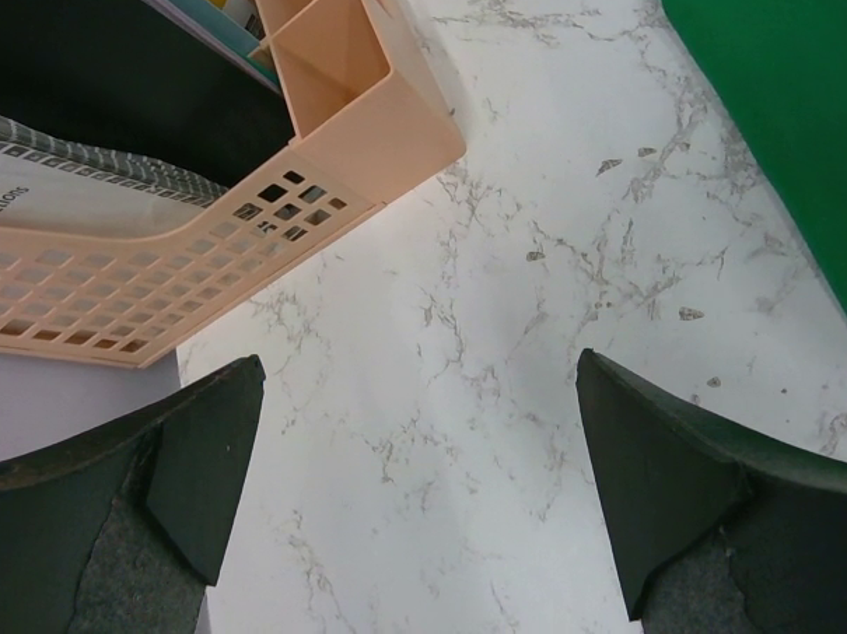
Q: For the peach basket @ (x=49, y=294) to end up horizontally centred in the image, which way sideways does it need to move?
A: Right.
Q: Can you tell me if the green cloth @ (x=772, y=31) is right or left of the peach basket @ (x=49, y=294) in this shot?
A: Right.
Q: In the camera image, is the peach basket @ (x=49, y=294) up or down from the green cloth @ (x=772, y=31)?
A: Down.
